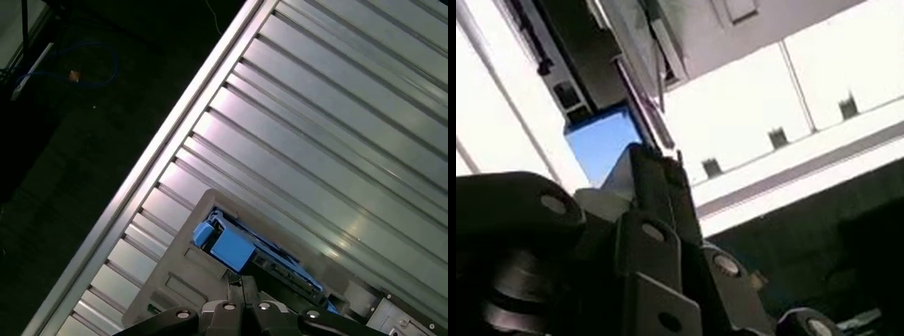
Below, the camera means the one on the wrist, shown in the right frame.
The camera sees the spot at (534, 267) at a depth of 4.3 inches.
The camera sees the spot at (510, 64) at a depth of 13.6 inches.
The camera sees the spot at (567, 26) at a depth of 7.2 inches.
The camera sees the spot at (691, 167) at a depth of 15.1 inches.
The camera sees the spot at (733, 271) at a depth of 5.0 inches.
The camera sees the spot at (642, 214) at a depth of 4.9 inches.
